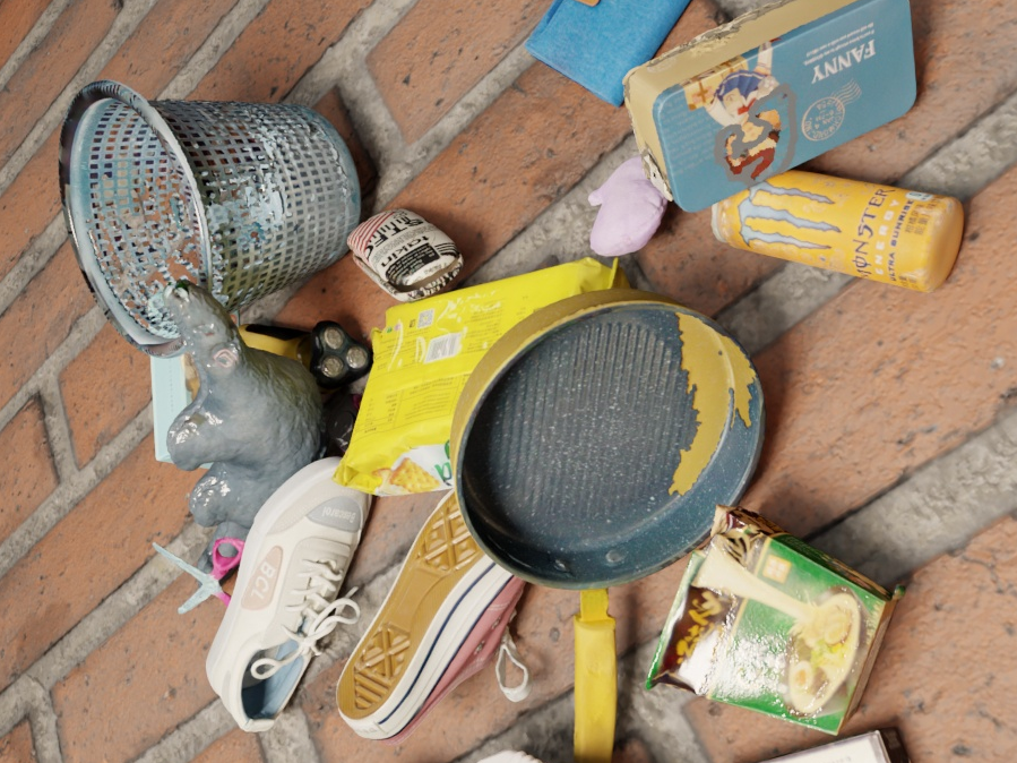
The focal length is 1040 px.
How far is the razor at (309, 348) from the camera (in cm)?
94.9
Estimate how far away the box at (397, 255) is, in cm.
85.9
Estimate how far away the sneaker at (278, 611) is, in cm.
85.4
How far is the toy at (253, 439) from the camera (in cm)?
86.8
